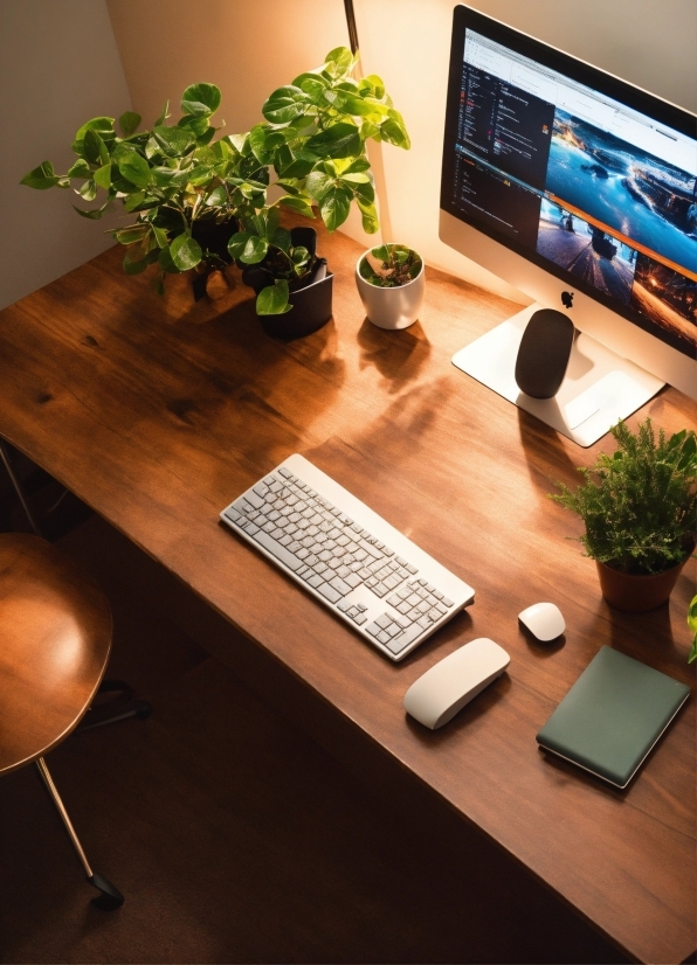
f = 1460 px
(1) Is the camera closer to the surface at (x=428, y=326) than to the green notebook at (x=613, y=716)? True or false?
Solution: false
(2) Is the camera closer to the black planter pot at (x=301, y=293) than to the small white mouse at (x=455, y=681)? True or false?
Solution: false
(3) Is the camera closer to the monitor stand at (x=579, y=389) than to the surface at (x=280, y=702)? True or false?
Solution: true
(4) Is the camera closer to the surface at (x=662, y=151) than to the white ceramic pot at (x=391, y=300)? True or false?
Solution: true
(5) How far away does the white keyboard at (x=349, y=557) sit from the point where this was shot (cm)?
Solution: 173.6
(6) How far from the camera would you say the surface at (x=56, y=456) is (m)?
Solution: 1.887
